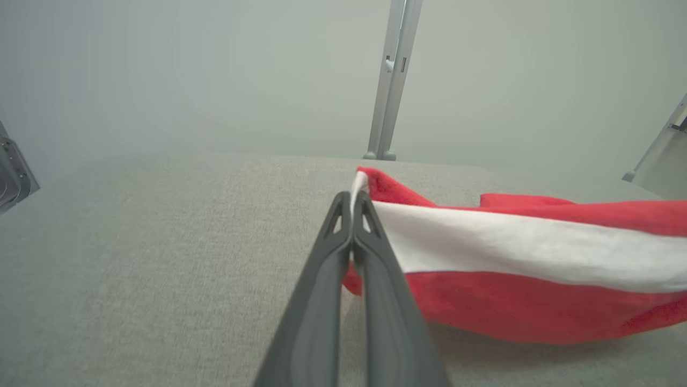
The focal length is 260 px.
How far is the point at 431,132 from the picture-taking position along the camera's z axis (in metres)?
0.775

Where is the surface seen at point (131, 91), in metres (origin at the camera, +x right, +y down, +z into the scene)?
(-0.515, -0.216, 0.612)

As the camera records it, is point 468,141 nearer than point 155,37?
No

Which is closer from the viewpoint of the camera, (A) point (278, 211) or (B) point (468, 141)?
(A) point (278, 211)

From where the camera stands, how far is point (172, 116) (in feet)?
2.147

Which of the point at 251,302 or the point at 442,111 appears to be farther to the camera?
the point at 442,111

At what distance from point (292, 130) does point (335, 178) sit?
1.262 ft

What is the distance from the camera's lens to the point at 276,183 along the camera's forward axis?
34.8 centimetres

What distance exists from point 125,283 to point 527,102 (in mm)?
940

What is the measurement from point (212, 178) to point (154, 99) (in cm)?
45.0

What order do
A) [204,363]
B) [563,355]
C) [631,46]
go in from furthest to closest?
1. [631,46]
2. [563,355]
3. [204,363]

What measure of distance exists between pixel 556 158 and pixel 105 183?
1152 millimetres

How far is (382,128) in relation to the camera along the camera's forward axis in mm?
748

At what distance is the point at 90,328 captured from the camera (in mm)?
173

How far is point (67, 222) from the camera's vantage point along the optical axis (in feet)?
0.845

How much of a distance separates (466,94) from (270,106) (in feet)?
1.730

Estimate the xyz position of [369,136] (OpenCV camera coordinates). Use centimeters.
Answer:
(7.0, -12.9, 75.0)

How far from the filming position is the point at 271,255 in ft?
0.792

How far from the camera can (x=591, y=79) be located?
2.360 ft

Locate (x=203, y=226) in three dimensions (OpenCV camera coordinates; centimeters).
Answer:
(-14.6, 4.7, 26.5)

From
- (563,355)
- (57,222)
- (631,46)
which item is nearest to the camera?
(563,355)

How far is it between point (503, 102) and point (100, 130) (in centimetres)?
109.5

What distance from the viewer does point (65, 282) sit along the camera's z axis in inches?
7.84
